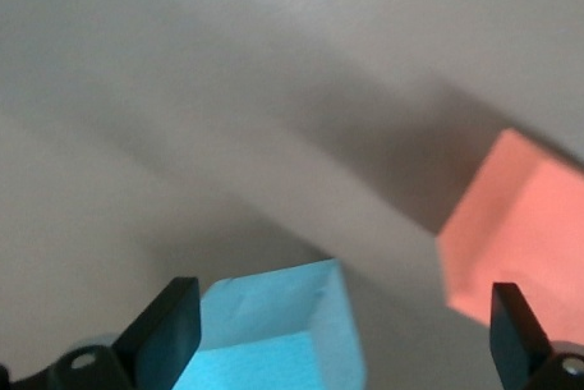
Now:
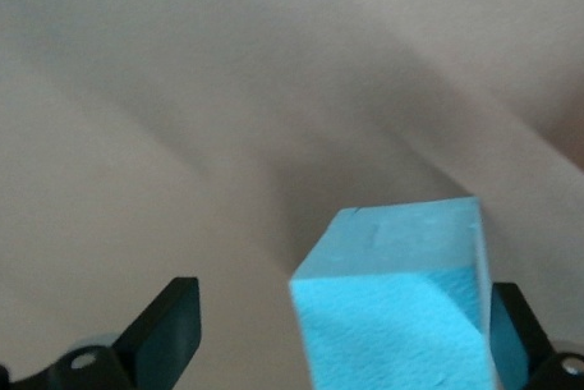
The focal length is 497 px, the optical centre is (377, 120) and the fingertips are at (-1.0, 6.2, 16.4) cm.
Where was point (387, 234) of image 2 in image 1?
[249, 304]
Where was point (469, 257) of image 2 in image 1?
[310, 323]
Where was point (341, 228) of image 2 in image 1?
[213, 301]
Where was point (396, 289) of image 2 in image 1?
[245, 359]
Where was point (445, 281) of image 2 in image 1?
[288, 348]
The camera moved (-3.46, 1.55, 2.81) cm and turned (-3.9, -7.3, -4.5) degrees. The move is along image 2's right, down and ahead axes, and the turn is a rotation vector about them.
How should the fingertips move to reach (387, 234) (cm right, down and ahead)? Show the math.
In image 1: (249, 304)
Lens distortion: small
Corrected for the turn = (249, 304) rotated by (3.9, 7.3, 4.5) degrees = (305, 255)
Disparity in x = 305 − 387 = -82 px
Pixels from centre = 305 − 377 = -72 px
Depth = (focal length × move right − pixels from centre × move ahead) ÷ disparity = (497 × (-3.46) − (-72) × 2.81) ÷ (-82) = (-1719.62 − (-202.32)) ÷ (-82) = -1517.3 ÷ (-82) = 18.5 cm
Right of the camera = (x − centre x) × depth ÷ focal length = (387 − 377) × 18.5 ÷ 497 = 0.4 cm
Down from the camera = (y − centre y) × depth ÷ focal length = (234 − 120) × 18.5 ÷ 497 = 4.2 cm
From the fingertips = (right, down, depth) − fingertips = (0.4, 4.2, 18.5) − (-1.0, 6.2, 16.4) = (1.4, -2.0, 2.1) cm
If I closed now, would that point be between the fingertips? no
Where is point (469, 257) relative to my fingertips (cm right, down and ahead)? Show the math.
In image 1: (310, 323)
Lens distortion: small
Corrected for the turn = (310, 323) rotated by (3.9, 7.3, 4.5) degrees = (361, 279)
Disparity in x = 361 − 469 = -108 px
Pixels from centre = 361 − 377 = -16 px
Depth = (focal length × move right − pixels from centre × move ahead) ÷ disparity = (497 × (-3.46) − (-16) × 2.81) ÷ (-108) = (-1719.62 − (-44.96)) ÷ (-108) = -1674.66 ÷ (-108) = 15.5 cm
Right of the camera = (x − centre x) × depth ÷ focal length = (469 − 377) × 15.5 ÷ 497 = 2.9 cm
Down from the camera = (y − centre y) × depth ÷ focal length = (257 − 120) × 15.5 ÷ 497 = 4.3 cm
From the fingertips = (right, down, depth) − fingertips = (2.9, 4.3, 15.5) − (-1.0, 6.2, 16.4) = (3.9, -1.9, -0.9) cm
If I closed now, would that point be between the fingertips? no
